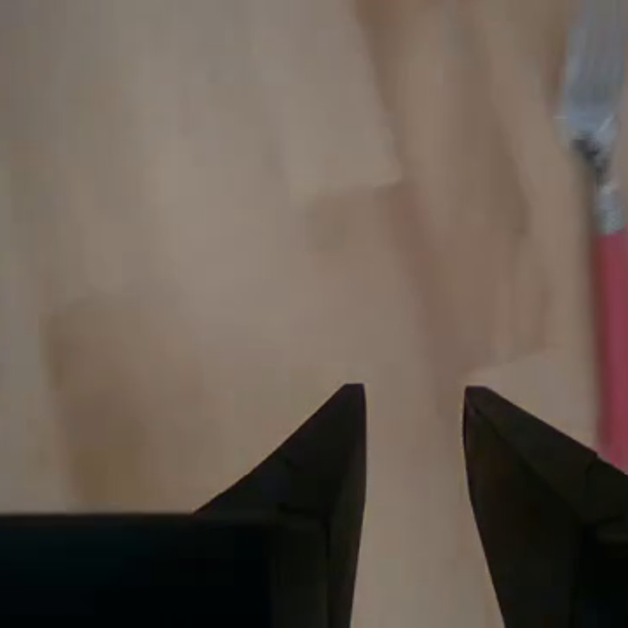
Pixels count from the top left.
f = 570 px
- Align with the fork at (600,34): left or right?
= right
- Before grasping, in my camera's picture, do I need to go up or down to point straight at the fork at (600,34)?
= up
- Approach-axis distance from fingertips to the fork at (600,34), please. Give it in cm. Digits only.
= 18.2
